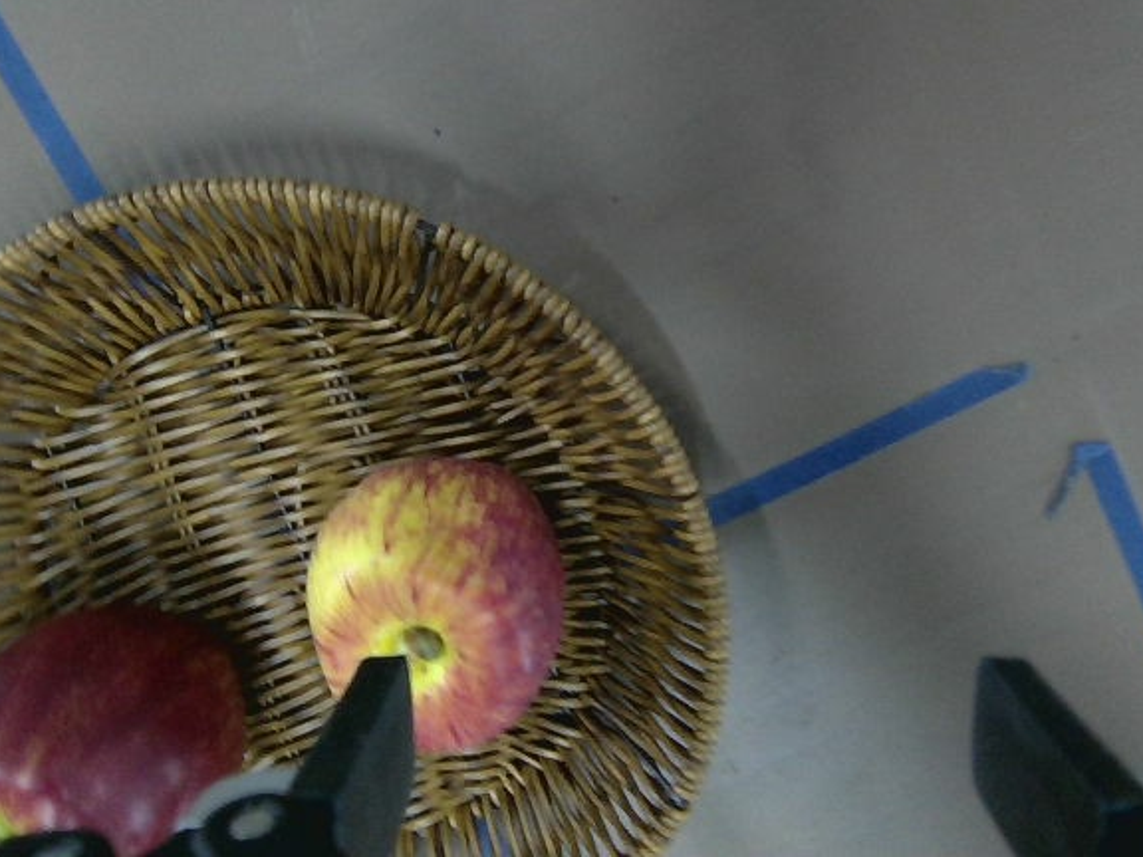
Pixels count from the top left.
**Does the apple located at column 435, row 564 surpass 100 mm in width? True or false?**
False

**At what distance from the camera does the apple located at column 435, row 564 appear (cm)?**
21.7 cm

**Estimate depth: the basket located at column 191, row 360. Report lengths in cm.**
25.6 cm

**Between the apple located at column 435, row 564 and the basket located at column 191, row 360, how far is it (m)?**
0.098 m

